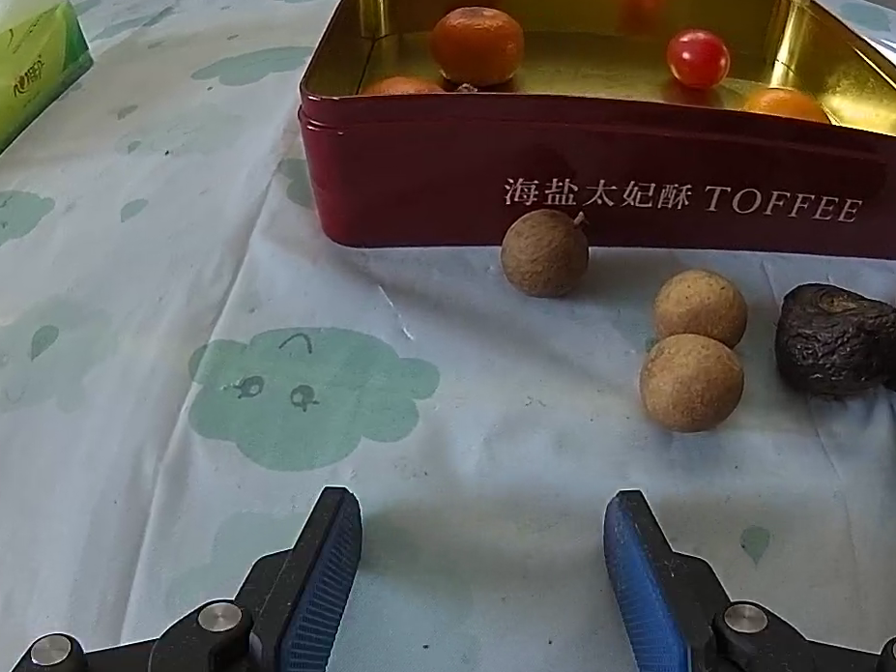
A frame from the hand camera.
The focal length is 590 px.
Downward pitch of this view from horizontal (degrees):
51
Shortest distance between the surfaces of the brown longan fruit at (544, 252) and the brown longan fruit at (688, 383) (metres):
0.033
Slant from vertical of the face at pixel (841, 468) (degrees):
90
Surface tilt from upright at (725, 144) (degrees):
3
